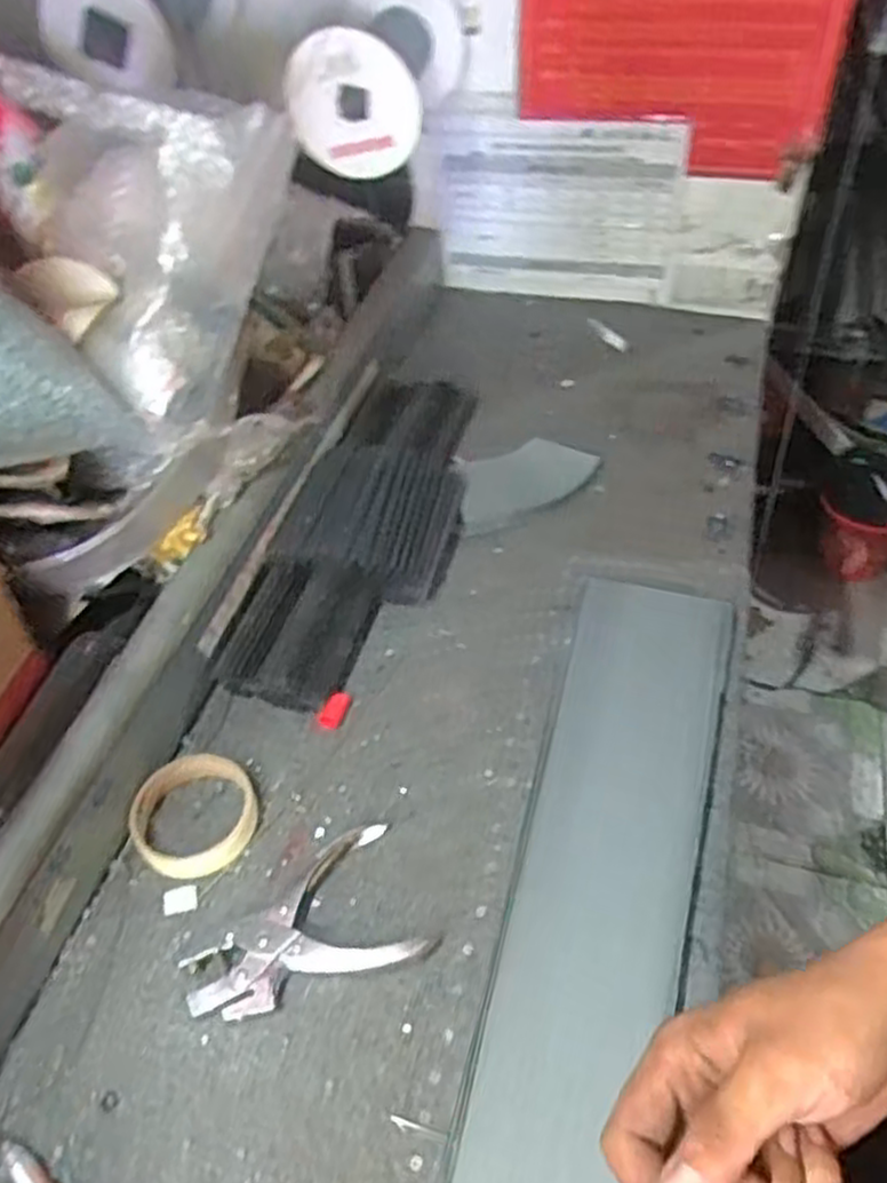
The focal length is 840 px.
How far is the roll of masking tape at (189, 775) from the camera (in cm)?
60.5
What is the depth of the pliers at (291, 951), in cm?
54.6
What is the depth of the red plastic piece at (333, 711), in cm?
67.1
